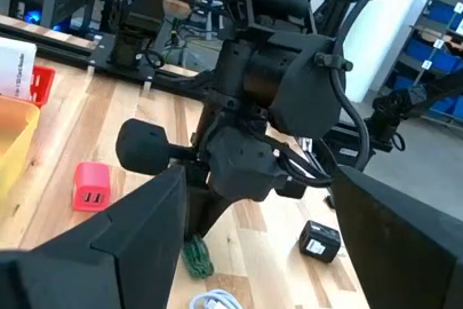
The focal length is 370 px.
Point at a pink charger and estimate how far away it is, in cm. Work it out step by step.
Position in the image: (92, 185)
Edge pixels: (73, 187), (110, 187)
Apparent span = 110 - 73 = 37 px
Physical span ≈ 3.5 cm
Distance = focal length × physical span / apparent span = 370 × 3.5 / 37 = 35.0 cm
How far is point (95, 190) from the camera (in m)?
0.37
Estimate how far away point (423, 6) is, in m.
4.43
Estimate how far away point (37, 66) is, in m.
0.50
